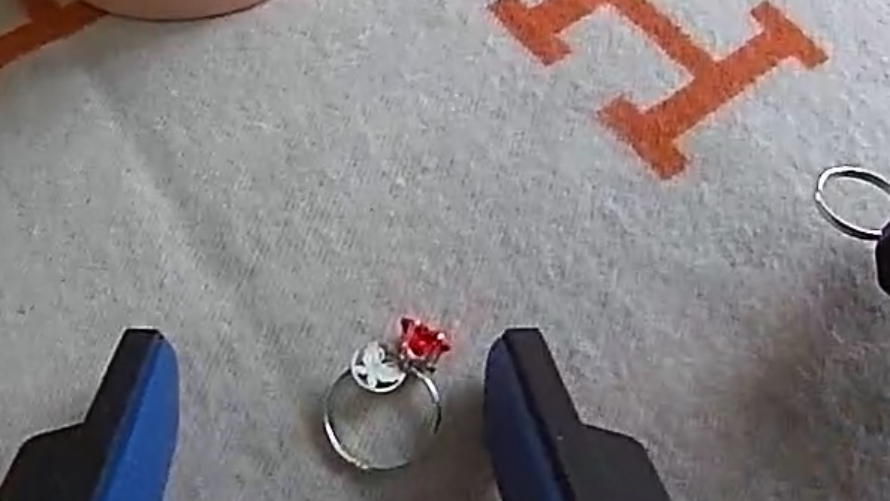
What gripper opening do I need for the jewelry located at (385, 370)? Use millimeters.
~16 millimeters
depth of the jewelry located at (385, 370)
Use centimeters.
~12.9 centimeters
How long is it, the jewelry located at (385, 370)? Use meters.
~0.023 meters
